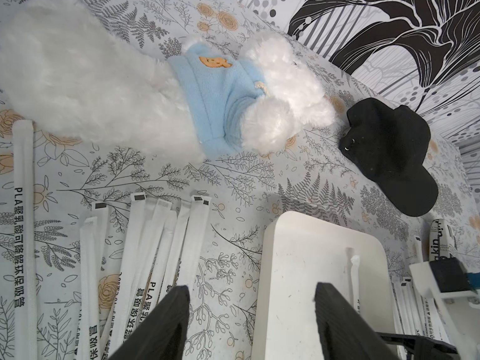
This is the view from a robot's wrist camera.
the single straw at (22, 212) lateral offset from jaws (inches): left 7.6
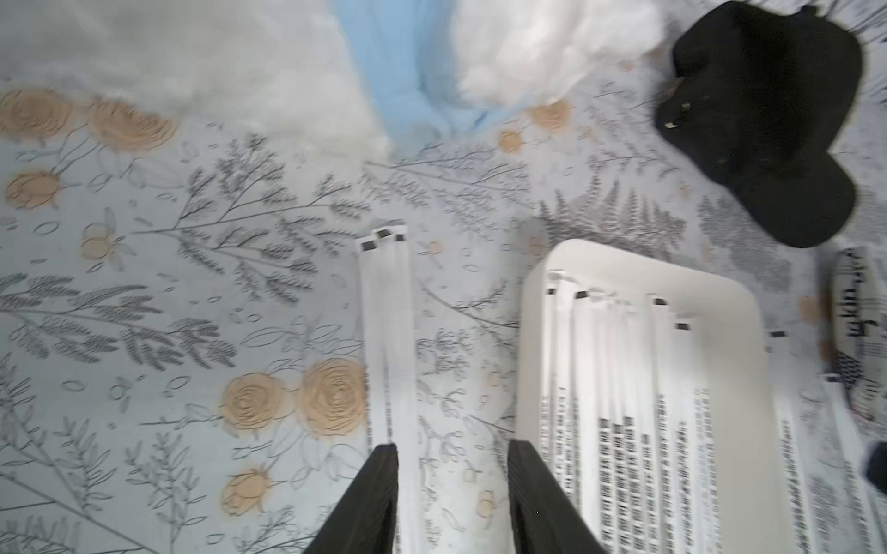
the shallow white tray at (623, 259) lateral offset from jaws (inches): right 4.7
